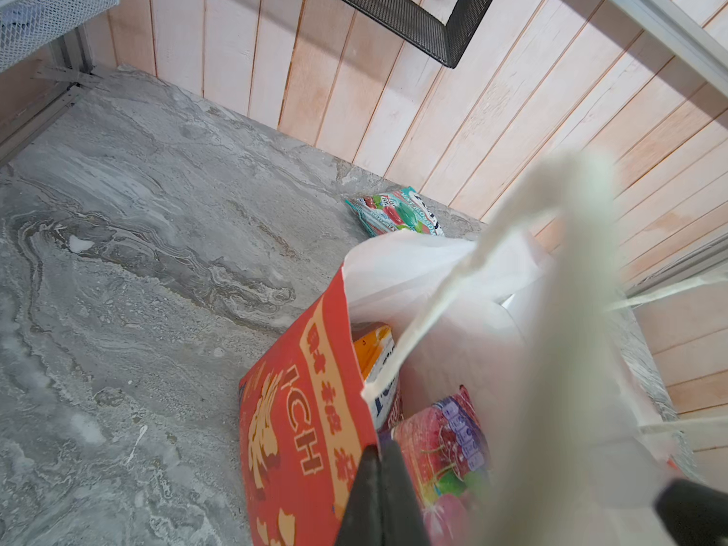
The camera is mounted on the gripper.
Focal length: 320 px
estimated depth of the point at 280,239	18 inches
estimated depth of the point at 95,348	12 inches
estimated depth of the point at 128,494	11 inches
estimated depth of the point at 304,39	18 inches
